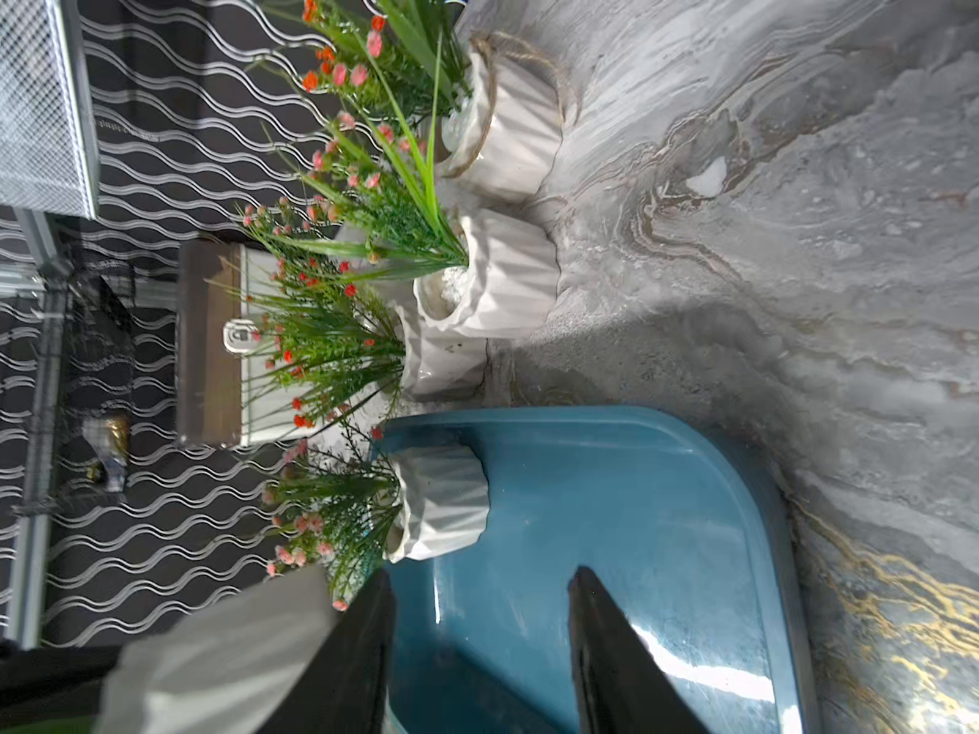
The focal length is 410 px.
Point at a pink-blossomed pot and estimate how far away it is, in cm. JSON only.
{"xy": [506, 146], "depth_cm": 29.2}
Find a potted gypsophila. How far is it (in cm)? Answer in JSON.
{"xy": [363, 511], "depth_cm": 34.5}
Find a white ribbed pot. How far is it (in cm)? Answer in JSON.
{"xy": [441, 518], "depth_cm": 34.2}
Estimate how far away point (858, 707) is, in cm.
17.6
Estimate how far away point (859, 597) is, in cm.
17.6
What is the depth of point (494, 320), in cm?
29.4
